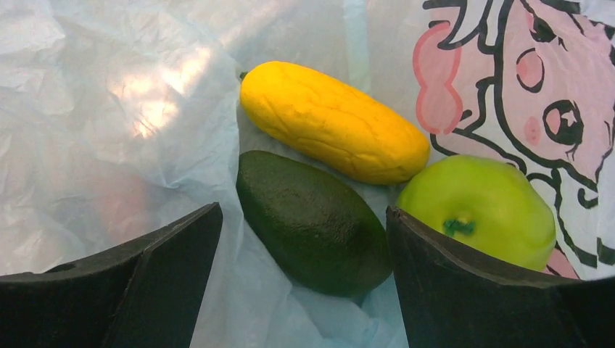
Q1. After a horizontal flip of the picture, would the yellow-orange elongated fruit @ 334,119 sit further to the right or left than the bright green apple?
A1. right

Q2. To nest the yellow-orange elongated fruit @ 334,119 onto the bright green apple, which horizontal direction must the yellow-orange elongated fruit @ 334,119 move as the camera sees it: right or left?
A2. right

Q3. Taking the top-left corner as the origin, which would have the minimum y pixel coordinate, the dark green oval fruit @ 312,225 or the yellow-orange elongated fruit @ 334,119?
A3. the yellow-orange elongated fruit

